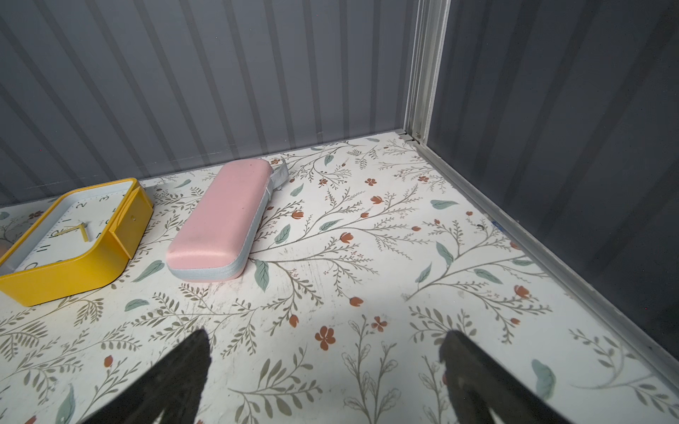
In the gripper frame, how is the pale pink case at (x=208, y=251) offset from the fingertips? 11 centimetres left, 5 centimetres down, 12 centimetres forward
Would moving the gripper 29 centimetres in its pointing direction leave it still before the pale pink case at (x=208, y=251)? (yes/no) no
